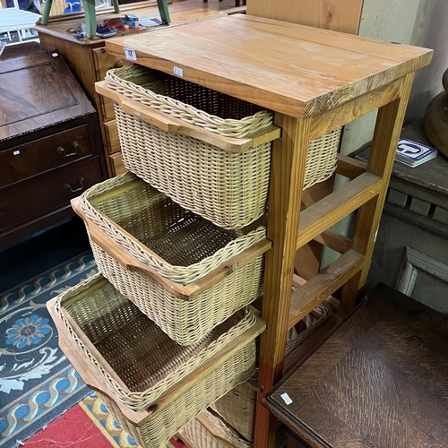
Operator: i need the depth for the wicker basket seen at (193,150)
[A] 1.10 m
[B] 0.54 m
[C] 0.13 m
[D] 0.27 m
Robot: A
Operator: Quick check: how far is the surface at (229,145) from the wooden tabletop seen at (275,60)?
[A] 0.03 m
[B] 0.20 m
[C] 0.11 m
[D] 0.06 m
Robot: B
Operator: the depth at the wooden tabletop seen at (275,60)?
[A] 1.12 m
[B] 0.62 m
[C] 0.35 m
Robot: A
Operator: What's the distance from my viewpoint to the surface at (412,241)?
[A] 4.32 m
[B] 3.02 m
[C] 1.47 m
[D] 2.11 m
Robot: C
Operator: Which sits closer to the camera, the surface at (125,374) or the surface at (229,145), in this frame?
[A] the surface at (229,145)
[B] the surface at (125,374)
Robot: A
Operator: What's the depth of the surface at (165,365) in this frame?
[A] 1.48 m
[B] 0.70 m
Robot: A
